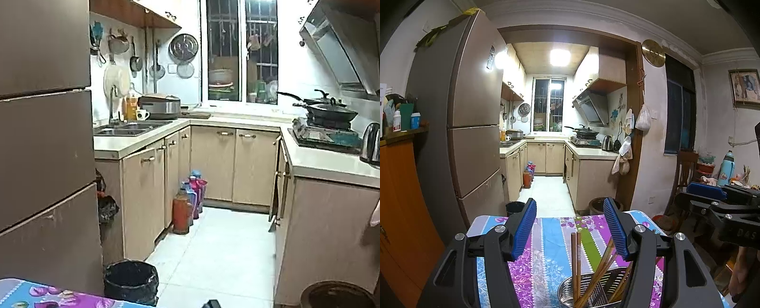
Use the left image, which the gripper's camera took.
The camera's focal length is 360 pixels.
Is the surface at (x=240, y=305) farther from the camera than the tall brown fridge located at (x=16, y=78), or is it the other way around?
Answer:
The surface at (x=240, y=305).
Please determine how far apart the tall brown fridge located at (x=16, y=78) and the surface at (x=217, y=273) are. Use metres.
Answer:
1.667 metres.
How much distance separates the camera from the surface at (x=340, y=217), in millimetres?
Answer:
1463 millimetres.
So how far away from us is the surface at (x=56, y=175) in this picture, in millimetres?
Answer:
1032 millimetres.
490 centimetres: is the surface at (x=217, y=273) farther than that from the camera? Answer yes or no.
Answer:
No.
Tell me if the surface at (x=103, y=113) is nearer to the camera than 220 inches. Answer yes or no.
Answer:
Yes.
